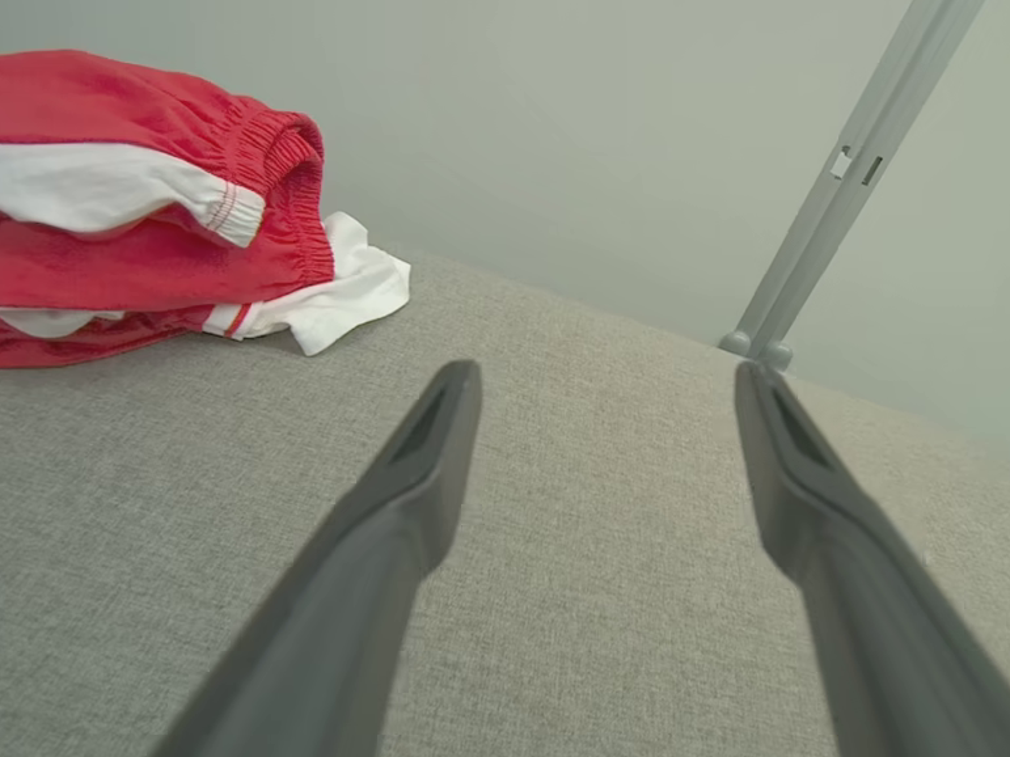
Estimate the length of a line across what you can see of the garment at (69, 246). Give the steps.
Real span: about 13.0 cm
Edges: (51, 52), (81, 360)
Span in the image = sqrt((81 - 51)^2 + (360 - 52)^2) = 309 px
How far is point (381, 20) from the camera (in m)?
0.61
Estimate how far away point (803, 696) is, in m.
0.23
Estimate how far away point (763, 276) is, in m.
0.76
